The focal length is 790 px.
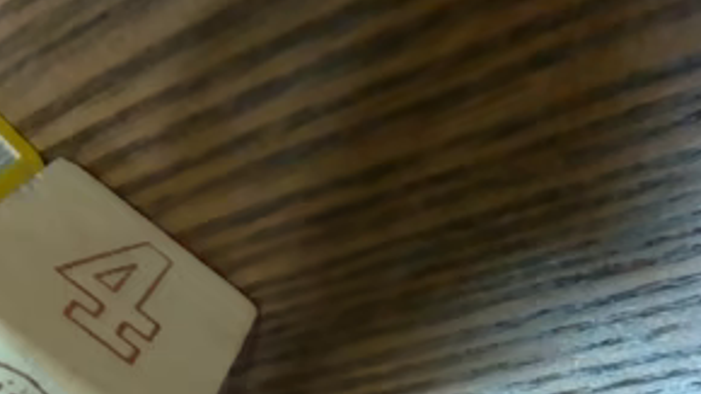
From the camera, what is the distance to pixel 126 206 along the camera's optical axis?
9.2 cm

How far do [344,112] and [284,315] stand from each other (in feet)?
0.087

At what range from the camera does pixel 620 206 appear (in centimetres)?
8.4

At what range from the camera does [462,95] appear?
0.082 meters

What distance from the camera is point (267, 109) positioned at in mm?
86

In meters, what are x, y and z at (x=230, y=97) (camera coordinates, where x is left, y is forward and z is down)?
(0.013, 0.086, -0.011)

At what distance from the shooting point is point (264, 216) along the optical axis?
9.1 centimetres

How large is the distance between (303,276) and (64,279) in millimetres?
28

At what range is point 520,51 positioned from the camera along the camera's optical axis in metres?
0.080

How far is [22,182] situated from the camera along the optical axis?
0.088 metres

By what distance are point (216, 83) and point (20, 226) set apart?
0.086 feet

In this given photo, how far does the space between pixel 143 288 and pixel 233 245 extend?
12mm

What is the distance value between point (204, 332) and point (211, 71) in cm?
2.9

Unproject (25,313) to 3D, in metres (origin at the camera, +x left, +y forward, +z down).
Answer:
(0.032, 0.074, 0.011)

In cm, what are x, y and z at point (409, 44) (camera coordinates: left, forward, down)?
(-0.5, 8.1, -1.5)

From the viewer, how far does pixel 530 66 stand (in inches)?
3.15

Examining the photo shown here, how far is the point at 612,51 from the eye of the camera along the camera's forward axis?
3.09 inches
